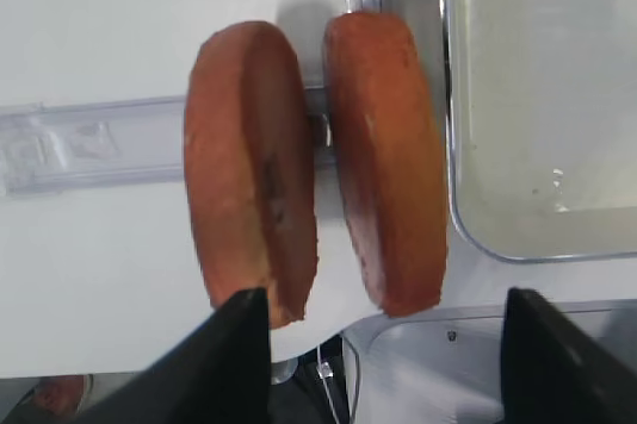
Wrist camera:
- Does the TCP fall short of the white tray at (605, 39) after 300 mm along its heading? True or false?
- false
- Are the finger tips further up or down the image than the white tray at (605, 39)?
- down
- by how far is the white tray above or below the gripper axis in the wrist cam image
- up: 37 mm
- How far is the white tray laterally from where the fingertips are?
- right: 84 mm
